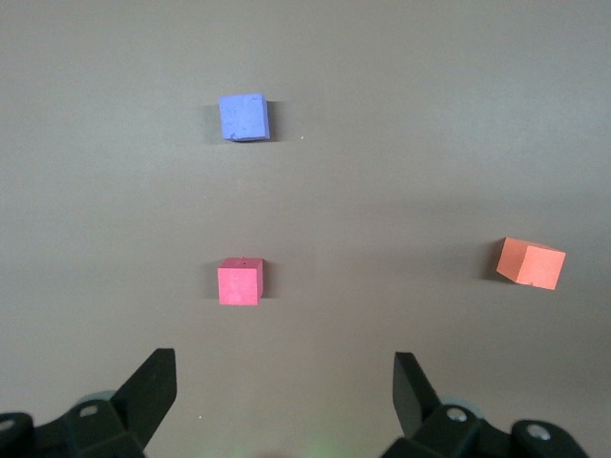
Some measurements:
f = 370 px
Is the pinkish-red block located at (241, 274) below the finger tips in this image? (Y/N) N.
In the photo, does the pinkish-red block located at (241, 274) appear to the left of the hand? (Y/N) Y.
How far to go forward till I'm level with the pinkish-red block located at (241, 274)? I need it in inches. Roughly 15.5 inches ahead of the tips.
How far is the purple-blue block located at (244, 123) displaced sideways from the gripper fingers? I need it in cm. Probably 8.0 centimeters to the left.
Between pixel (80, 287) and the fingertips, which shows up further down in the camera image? The fingertips are further down in the camera image.
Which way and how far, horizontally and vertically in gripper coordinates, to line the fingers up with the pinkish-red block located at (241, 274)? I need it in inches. It's 3.6 inches to the left and 1.4 inches down.
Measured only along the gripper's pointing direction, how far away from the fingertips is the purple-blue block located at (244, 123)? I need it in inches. 14.7 inches along the approach axis.
